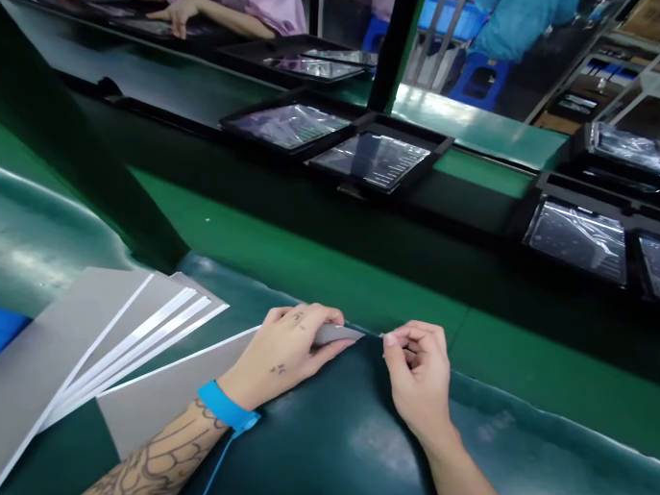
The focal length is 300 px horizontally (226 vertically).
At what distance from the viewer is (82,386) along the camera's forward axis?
1.079 ft

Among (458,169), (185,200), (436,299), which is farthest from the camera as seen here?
(458,169)

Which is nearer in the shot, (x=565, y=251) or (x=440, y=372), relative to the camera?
(x=440, y=372)

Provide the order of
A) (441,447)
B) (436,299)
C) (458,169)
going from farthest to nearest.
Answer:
(458,169) → (436,299) → (441,447)

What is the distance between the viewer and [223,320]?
1.298 ft

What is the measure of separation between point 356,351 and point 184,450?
0.679 feet

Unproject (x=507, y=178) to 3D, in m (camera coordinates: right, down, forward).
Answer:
(0.413, -0.211, 0.683)

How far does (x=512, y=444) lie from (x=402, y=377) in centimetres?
19.3

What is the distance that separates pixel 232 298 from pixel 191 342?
0.084 metres

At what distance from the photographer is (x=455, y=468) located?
248 mm

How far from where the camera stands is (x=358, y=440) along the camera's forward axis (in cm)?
30.7

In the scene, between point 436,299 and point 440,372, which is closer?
point 440,372

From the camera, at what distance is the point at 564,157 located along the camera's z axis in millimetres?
722

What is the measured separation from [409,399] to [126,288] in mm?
386

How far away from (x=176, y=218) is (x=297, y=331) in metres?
0.343

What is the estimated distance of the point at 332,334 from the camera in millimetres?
334

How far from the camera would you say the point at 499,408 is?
0.324 metres

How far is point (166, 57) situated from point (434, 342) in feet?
3.635

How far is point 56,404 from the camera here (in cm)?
31.5

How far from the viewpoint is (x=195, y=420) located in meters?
0.260

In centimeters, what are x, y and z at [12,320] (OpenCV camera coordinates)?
(-37.7, 11.8, 38.6)

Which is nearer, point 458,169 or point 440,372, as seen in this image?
point 440,372

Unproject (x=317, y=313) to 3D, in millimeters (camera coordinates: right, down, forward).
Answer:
(-13, 92, 307)
